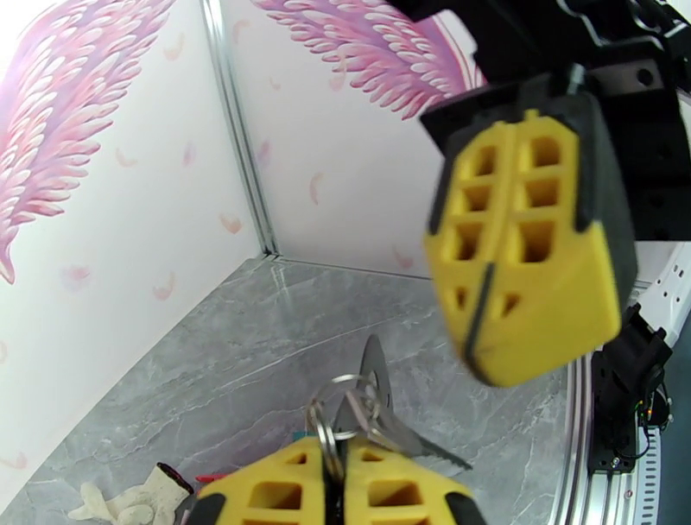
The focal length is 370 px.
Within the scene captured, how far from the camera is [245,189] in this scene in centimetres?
85.5

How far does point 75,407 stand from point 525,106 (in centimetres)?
71.9

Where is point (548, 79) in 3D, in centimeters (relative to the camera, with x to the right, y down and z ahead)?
(5.9, -5.3, 7.7)

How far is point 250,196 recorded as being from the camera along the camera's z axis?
863 mm

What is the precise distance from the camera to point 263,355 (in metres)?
0.573

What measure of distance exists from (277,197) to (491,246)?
81.3cm

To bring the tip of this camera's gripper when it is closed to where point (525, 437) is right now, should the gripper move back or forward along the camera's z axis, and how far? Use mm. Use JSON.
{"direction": "forward", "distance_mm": 264}

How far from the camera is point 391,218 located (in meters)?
0.735

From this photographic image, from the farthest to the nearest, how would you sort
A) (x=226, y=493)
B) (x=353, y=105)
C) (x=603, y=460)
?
(x=353, y=105) > (x=603, y=460) > (x=226, y=493)

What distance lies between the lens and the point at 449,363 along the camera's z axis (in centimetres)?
48.5

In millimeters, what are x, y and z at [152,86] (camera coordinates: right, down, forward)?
(-370, -365, 575)

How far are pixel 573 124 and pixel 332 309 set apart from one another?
591 millimetres

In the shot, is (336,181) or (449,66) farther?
(336,181)

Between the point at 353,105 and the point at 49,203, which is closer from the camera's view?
the point at 49,203

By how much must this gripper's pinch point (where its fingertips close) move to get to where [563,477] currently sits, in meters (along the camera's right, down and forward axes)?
(0.253, 0.186, 0.202)

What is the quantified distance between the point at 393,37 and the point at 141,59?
0.486m

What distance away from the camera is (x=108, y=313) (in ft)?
1.828

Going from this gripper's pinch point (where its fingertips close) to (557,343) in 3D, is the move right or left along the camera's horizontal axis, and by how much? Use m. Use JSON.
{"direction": "right", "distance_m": 0.042}

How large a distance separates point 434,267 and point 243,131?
0.805 meters

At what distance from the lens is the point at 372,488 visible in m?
0.069

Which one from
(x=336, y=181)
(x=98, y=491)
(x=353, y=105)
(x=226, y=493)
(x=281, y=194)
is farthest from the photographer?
(x=281, y=194)

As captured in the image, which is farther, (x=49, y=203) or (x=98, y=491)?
(x=49, y=203)

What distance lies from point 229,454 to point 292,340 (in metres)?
0.228

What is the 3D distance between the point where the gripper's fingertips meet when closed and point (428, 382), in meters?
0.406

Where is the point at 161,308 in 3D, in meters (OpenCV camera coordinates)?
(-0.358, 0.078, 0.670)

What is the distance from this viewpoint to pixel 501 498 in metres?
0.297

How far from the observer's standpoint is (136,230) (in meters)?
0.605
